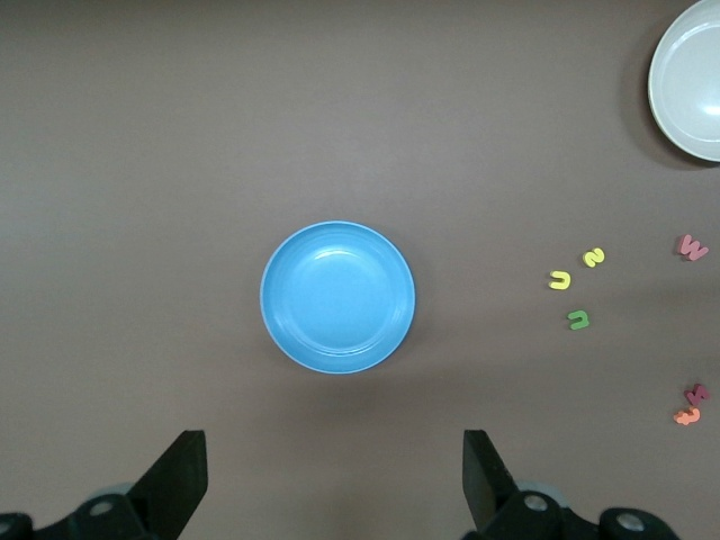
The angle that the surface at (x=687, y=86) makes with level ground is 2°.
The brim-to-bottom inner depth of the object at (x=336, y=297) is 1.7 centimetres.
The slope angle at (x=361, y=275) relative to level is 1°.
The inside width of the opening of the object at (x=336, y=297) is 18.5 centimetres.
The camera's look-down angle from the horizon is 85°.
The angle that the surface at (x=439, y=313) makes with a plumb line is 90°.
